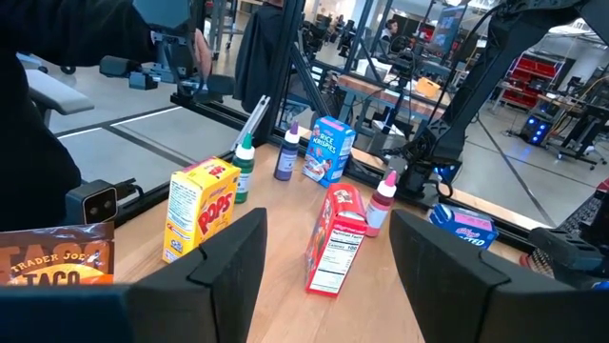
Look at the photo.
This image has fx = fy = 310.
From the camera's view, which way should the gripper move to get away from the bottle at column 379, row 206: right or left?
Left

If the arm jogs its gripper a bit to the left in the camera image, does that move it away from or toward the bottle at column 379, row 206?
Away from

